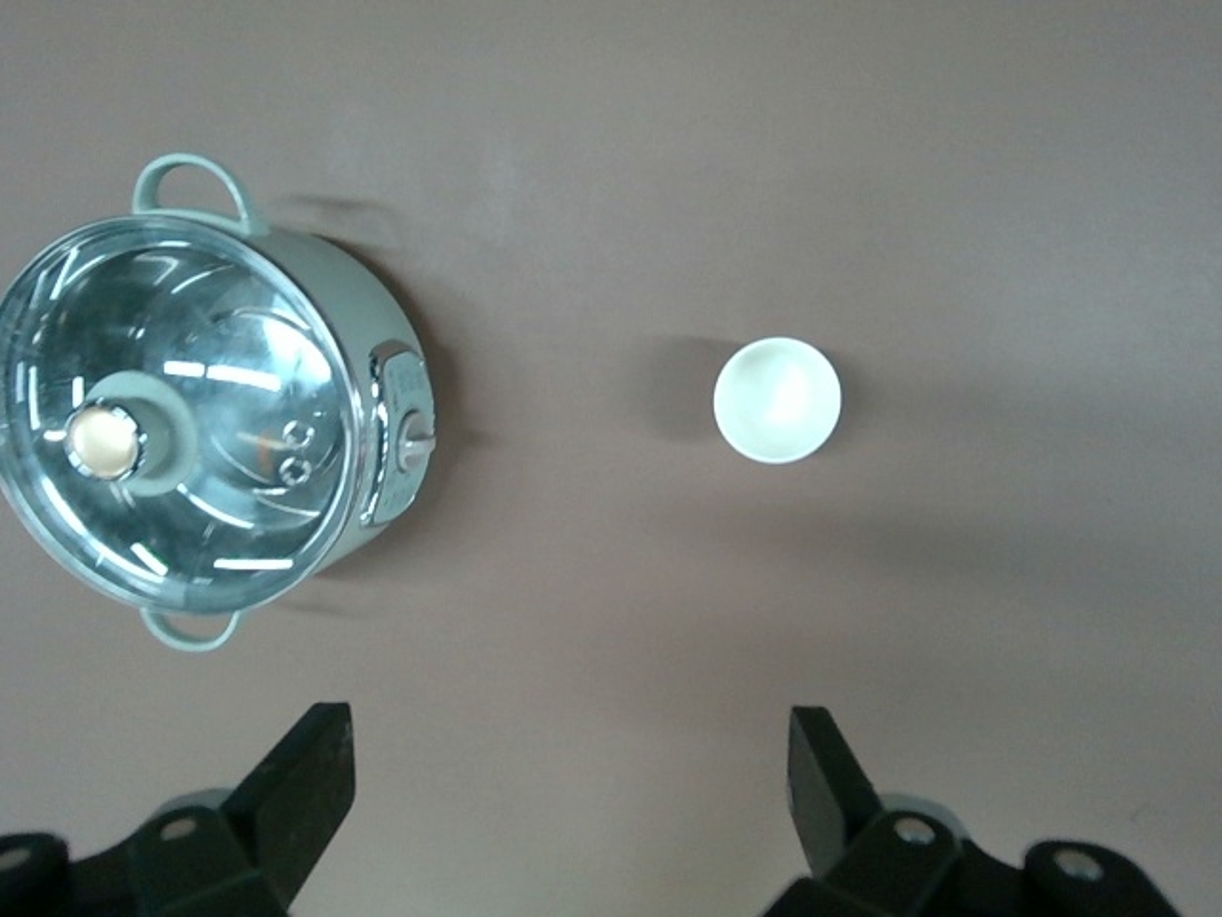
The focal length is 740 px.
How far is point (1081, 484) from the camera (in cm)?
52.7
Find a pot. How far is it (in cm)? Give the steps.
Pixel: (218, 392)
Edge pixels: (34, 535), (363, 268)
Apparent size = sqrt((363 - 34)^2 + (535 - 268)^2) = 424 px
Real size: about 26.6 cm
Depth = focal length * real size / apparent size = 740 * 26.6 / 424 = 46.4 cm
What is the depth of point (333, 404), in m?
0.48
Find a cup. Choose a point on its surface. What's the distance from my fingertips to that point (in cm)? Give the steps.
Where the fingertips would meet: at (570, 746), depth: about 16.4 cm
Cup: at (778, 386), depth: about 47.5 cm
Ahead = object depth - fingertip depth = 47.5 - 16.4 = 31.1 cm
Right of the fingertips: about 11.3 cm
Down from the fingertips: about -11.3 cm
Straight-line distance = sqrt(ahead^2 + right^2 + down^2) = sqrt(31.1^2 + 11.3^2 + (-11.3)^2) = 35.0 cm
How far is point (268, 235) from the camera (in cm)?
44.4
